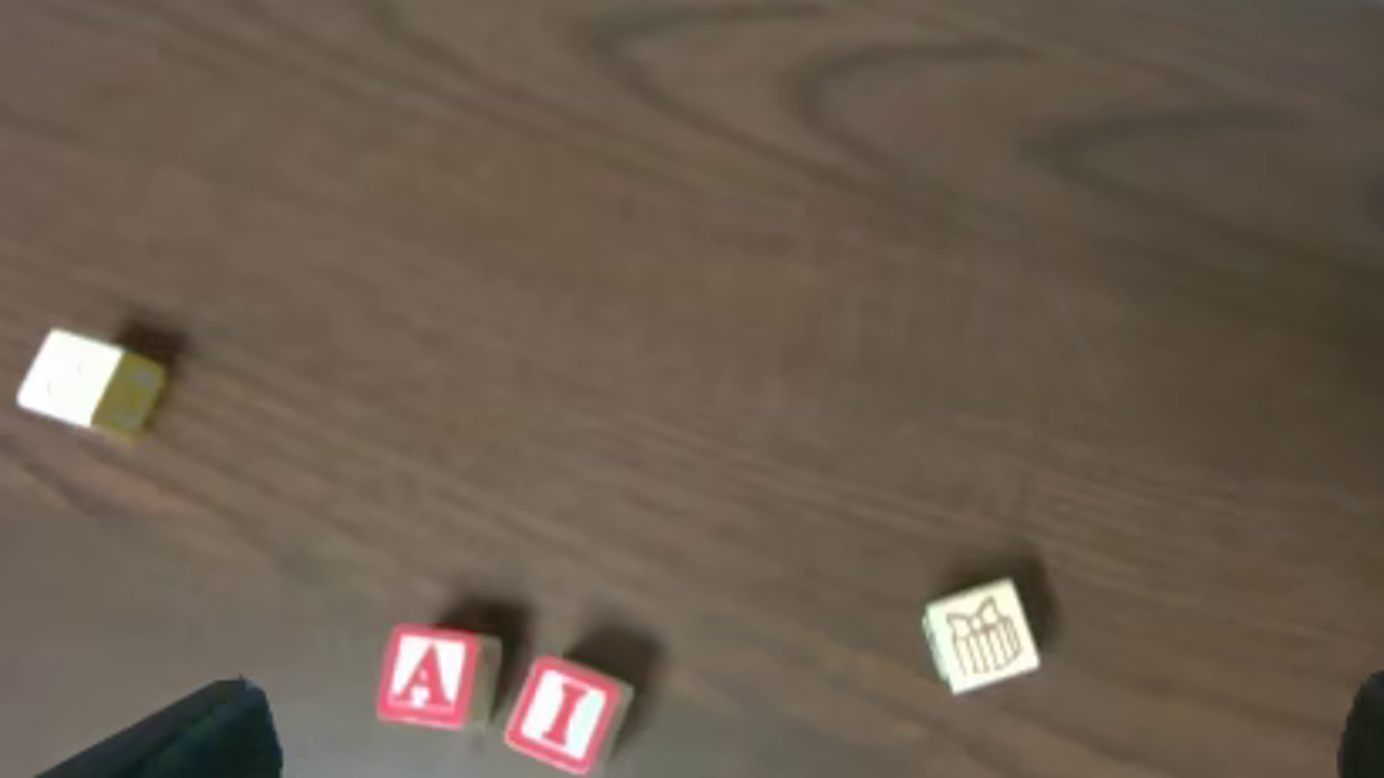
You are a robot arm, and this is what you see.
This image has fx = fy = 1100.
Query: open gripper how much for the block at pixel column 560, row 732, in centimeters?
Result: ~3.4 centimeters
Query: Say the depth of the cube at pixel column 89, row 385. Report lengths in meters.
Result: ~0.397 meters
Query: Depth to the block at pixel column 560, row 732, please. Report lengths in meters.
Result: ~0.357 meters
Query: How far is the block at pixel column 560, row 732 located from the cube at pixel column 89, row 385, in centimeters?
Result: ~21.8 centimeters
